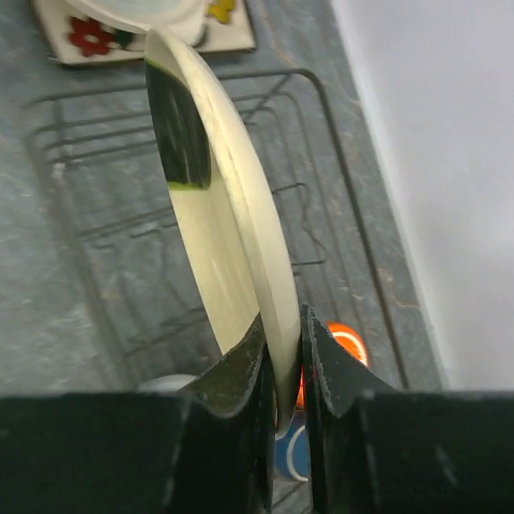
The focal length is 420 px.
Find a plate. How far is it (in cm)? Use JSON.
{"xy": [229, 243], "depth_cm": 20.0}
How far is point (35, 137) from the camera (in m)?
0.35
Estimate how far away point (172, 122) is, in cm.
18.0
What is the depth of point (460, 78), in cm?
48.8
